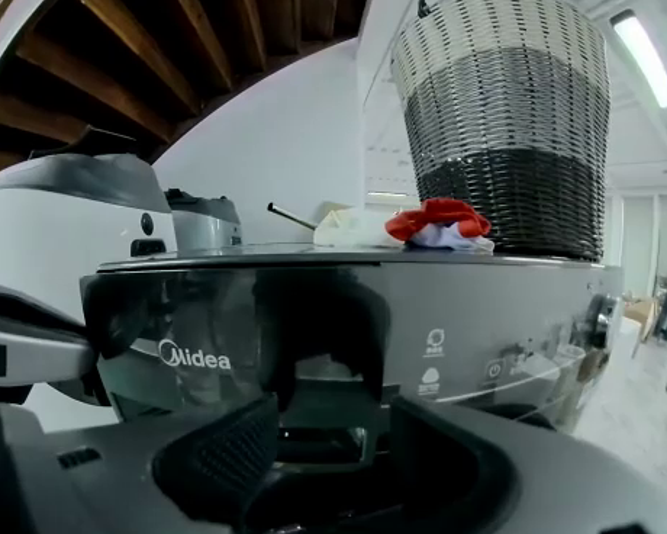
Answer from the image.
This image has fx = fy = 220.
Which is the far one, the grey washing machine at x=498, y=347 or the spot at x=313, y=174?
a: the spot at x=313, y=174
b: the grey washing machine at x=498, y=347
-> a
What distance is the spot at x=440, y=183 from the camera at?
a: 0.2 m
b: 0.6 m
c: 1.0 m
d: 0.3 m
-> d
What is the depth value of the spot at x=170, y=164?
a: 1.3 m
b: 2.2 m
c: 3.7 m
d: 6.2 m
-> a
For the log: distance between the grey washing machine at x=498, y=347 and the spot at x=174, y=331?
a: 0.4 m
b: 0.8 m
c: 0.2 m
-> c
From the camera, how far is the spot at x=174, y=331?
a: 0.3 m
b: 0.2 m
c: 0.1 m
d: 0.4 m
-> c
